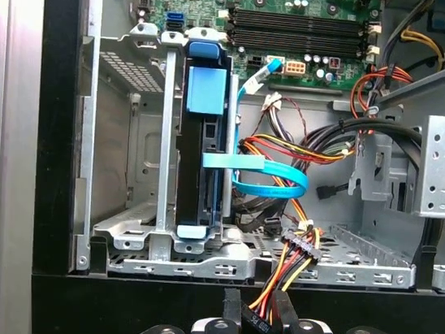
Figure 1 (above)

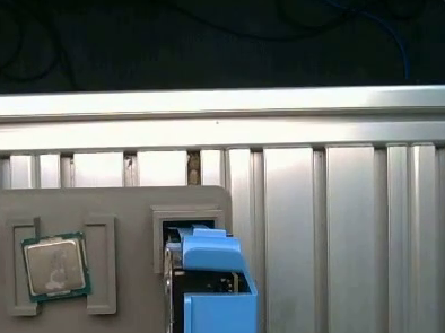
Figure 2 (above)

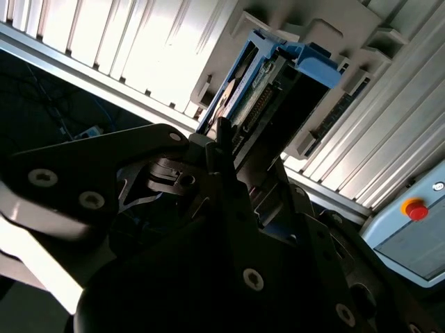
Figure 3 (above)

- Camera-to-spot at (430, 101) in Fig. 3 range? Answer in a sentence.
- In camera coordinates, the spot at (430, 101) in Fig. 3 has a depth of 404 mm.
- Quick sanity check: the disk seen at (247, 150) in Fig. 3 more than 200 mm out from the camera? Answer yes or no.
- no
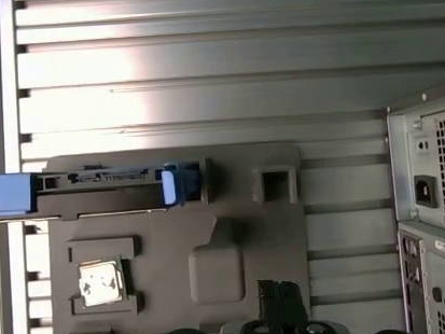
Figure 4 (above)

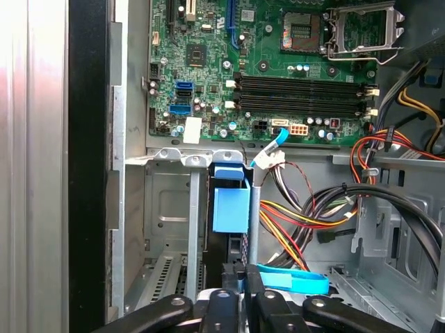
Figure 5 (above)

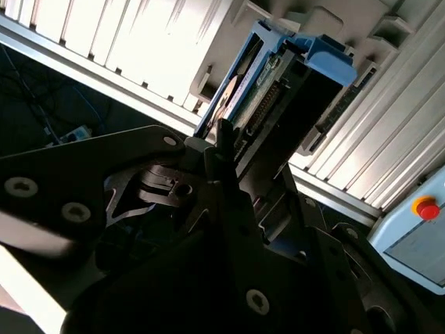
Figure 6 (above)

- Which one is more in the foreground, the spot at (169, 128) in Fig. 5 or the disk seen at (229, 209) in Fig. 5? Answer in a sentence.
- Looking at the spot at (169, 128) in Fig. 5 and the disk seen at (229, 209) in Fig. 5, what sits nearer the lens is the disk seen at (229, 209) in Fig. 5.
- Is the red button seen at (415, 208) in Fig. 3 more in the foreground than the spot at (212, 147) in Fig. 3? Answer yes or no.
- no
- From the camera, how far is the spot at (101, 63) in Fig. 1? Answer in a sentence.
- The spot at (101, 63) in Fig. 1 is at a depth of 233 mm.
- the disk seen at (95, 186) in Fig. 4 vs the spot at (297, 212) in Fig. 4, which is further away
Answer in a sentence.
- Between the disk seen at (95, 186) in Fig. 4 and the spot at (297, 212) in Fig. 4, the object deeper in the scene is the spot at (297, 212) in Fig. 4.
